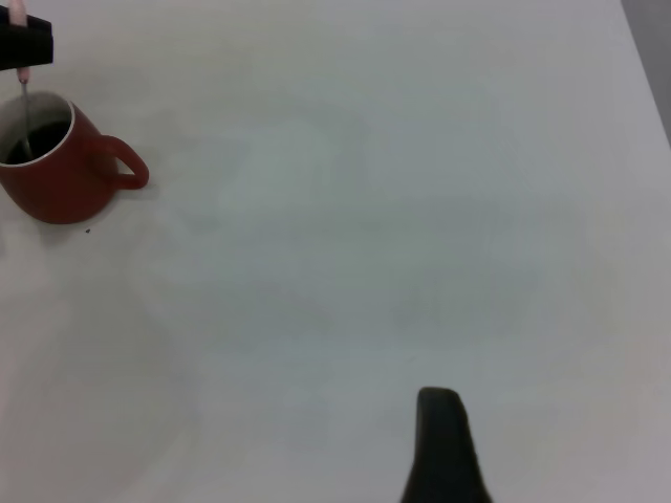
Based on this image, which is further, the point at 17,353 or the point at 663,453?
the point at 17,353

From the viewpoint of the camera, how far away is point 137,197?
1.966 feet

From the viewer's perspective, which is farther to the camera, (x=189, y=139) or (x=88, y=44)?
(x=88, y=44)

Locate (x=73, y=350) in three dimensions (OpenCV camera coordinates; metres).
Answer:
(-0.208, 0.076, 0.524)

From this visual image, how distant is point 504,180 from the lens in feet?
1.926

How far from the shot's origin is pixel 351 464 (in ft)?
1.529

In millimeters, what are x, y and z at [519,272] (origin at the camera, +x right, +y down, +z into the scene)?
(160, 14, 539)

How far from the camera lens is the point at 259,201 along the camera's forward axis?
1.934 ft

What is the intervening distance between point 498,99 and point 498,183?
10.4 cm

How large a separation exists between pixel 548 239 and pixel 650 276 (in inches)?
3.33

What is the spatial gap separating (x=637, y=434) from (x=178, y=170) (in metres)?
0.449

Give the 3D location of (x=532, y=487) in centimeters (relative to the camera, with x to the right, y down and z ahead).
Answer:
(14.2, 16.3, 45.2)

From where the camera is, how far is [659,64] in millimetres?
656

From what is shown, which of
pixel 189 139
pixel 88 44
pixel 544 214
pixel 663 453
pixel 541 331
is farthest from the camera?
pixel 88 44

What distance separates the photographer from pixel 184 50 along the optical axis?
2.282 ft

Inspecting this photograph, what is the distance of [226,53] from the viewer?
68.9 cm

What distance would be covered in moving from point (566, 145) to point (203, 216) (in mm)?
345

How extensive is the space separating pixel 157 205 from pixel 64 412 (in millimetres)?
198

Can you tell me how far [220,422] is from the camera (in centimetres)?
48.7

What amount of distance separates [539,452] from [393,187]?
25.9 centimetres

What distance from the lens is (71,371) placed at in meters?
0.515

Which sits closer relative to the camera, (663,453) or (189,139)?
(663,453)

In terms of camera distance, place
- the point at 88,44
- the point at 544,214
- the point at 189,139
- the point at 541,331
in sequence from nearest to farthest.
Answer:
the point at 541,331 < the point at 544,214 < the point at 189,139 < the point at 88,44
